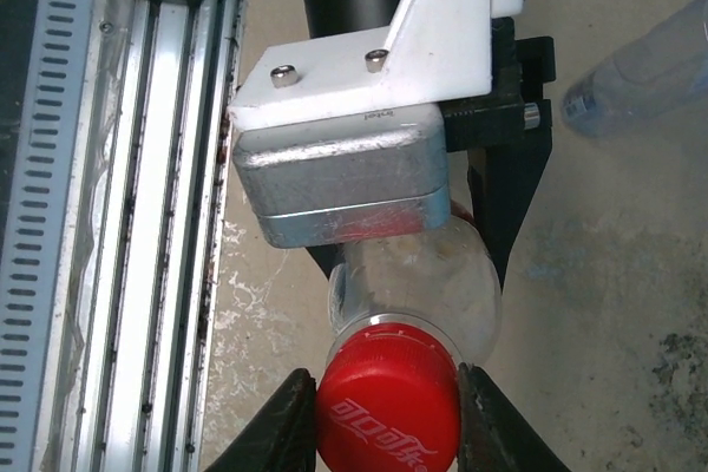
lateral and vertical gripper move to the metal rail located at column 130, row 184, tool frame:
19.5 centimeters to the left / 6.0 centimeters down
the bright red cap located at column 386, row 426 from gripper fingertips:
0.8 centimeters
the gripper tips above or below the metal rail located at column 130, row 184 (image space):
below
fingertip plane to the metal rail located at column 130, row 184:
25.5 centimeters
